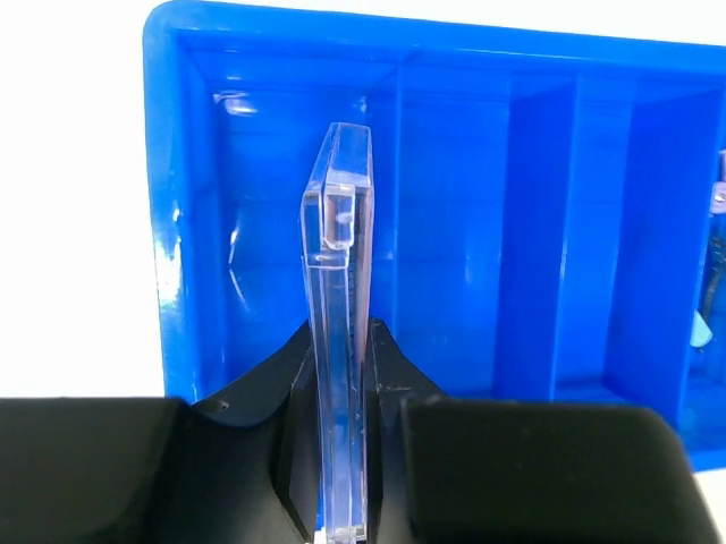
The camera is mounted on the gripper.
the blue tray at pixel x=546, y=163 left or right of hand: right
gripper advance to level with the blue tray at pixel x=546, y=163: 10.1 cm
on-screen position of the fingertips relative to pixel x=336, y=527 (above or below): above
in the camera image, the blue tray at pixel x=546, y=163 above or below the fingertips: above
